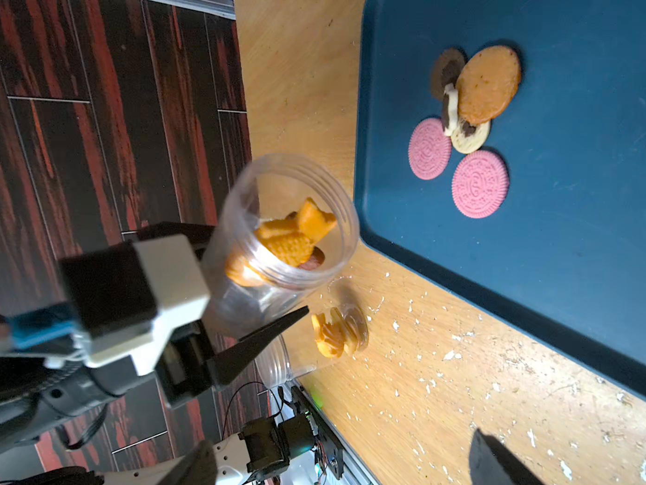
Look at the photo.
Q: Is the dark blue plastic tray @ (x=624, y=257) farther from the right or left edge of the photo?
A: Left
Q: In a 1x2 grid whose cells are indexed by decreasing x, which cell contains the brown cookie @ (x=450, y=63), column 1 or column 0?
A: Column 0
